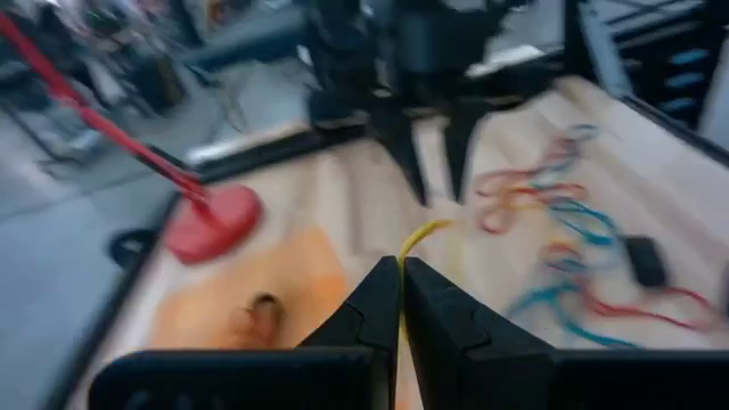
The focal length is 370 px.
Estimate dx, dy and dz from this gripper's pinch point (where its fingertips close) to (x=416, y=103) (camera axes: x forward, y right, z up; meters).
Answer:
(0.169, 0.026, 0.099)

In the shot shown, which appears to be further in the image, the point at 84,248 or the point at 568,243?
the point at 84,248

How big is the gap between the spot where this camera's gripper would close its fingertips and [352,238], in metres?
0.351

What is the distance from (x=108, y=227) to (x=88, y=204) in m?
0.604

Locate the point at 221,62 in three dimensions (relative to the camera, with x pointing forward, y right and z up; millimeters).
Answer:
(972, -388, 388)

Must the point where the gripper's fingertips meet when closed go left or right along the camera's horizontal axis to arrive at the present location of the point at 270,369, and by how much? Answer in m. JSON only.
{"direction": "left", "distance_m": 0.019}

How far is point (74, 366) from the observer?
1.343ft

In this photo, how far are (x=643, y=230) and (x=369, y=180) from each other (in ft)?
1.086

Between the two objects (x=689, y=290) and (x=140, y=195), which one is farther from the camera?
(x=140, y=195)

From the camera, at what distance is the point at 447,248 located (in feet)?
1.318

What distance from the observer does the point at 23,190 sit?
353.8 centimetres

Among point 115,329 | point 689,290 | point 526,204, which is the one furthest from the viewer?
point 115,329

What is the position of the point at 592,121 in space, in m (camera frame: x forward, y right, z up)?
(0.493, 0.303, 0.118)

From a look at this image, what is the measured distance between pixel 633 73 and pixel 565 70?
0.367 ft

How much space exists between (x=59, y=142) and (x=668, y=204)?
4640 millimetres

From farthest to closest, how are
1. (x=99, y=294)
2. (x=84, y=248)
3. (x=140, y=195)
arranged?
(x=140, y=195), (x=84, y=248), (x=99, y=294)

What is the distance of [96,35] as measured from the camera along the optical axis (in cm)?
348.8

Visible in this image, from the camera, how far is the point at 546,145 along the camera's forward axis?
1.592ft

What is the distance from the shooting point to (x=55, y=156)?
3515 millimetres

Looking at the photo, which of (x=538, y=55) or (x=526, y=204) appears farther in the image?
(x=538, y=55)

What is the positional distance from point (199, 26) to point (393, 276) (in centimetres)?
104.3

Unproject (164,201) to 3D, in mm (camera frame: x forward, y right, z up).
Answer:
(644, -356, 13)

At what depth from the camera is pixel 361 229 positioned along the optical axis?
46.7 cm

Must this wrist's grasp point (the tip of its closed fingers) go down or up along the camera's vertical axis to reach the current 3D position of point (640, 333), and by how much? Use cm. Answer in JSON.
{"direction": "down", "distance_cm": 7.7}

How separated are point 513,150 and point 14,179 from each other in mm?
5125

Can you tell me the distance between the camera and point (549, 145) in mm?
484

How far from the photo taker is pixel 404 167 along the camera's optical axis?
28.2cm
